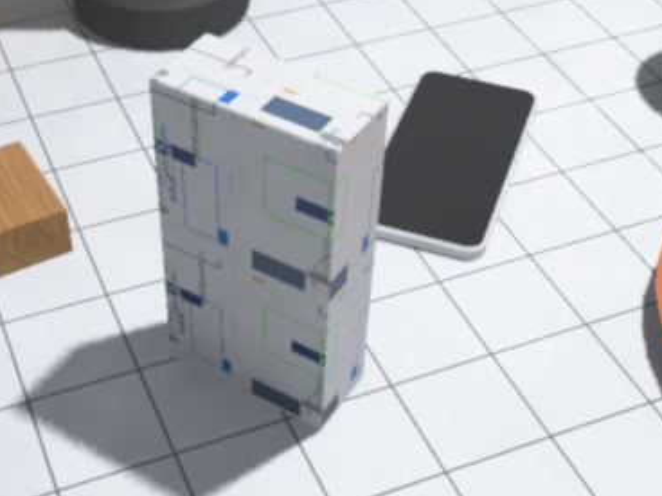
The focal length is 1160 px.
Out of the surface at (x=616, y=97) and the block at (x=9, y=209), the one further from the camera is the surface at (x=616, y=97).
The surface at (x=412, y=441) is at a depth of 0.524 m.
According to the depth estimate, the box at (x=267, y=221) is 0.460 m from the camera.
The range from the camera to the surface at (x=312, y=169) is 0.429 m.
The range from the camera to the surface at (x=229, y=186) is 0.459 m.
